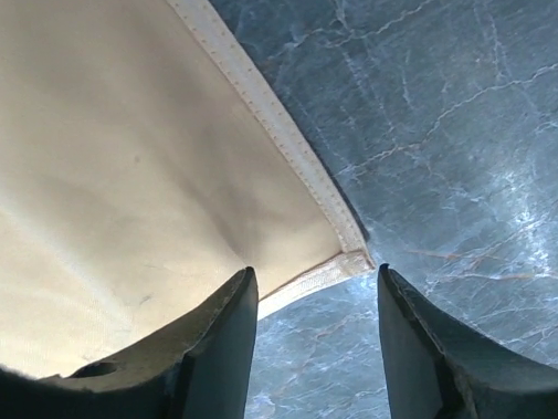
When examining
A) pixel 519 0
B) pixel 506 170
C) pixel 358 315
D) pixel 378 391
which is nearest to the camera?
pixel 519 0

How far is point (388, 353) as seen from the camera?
0.124 meters

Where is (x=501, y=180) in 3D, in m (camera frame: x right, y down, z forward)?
(0.069, -0.009, 0.143)

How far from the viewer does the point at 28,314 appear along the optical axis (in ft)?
0.586

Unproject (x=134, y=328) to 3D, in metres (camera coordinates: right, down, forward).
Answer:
(-0.054, 0.045, 0.185)

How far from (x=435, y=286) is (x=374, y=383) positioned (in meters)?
0.068

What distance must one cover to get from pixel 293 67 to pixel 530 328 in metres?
0.151

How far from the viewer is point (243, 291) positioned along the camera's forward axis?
0.404 feet

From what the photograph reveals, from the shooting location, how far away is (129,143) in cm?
13.4

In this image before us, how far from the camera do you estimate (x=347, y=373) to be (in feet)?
0.685

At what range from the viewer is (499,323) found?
0.618ft

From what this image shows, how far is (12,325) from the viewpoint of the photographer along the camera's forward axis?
183 millimetres

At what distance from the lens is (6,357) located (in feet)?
0.640

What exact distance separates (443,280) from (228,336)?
9.9cm

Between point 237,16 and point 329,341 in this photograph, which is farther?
point 329,341

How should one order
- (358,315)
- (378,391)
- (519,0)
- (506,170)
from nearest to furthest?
(519,0) → (506,170) → (358,315) → (378,391)

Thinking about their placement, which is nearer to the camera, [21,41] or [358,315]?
[21,41]

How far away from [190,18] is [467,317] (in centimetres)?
14.9

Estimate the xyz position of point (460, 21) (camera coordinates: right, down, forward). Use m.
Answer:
(0.044, -0.045, 0.113)

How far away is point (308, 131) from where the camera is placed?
5.19 inches

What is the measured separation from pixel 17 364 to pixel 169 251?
0.093 meters

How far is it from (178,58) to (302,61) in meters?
0.030

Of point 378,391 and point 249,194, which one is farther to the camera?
point 378,391
